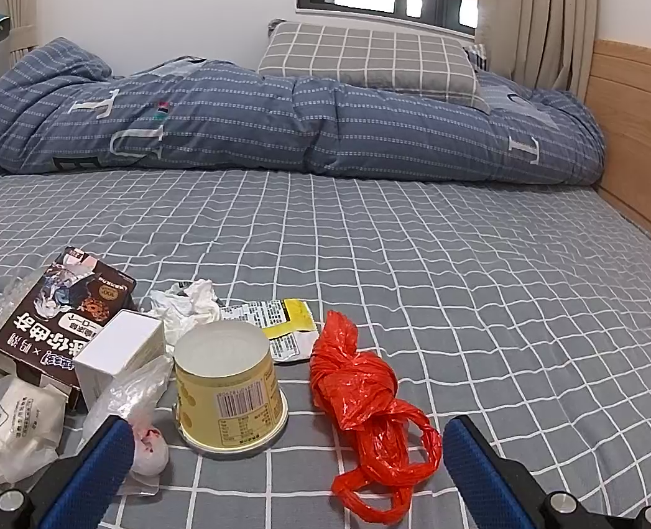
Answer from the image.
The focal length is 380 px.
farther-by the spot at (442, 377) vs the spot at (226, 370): 11.4 cm
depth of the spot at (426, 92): 90.5 cm
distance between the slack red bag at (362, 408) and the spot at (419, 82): 91.0 cm
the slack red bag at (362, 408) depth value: 23.3 cm
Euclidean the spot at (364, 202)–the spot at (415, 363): 45.9 cm
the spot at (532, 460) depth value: 25.1 cm
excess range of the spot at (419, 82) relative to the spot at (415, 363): 56.0 cm
